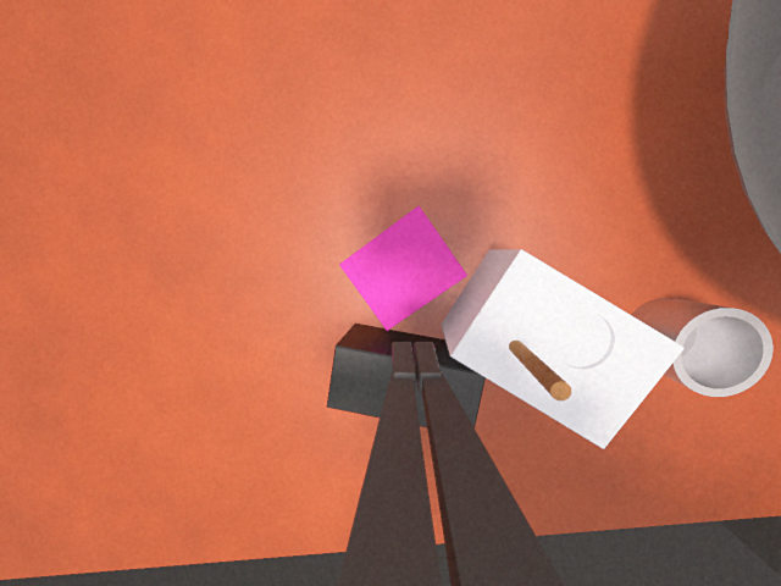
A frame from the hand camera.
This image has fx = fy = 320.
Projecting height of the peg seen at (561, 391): 4.6 cm
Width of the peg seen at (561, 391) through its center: 0.6 cm
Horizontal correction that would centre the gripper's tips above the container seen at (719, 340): 15.3 cm
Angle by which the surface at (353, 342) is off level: 89 degrees
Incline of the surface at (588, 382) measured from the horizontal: 0 degrees
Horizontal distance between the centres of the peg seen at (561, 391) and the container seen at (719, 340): 10.7 cm
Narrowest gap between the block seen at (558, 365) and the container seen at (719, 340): 1.5 cm
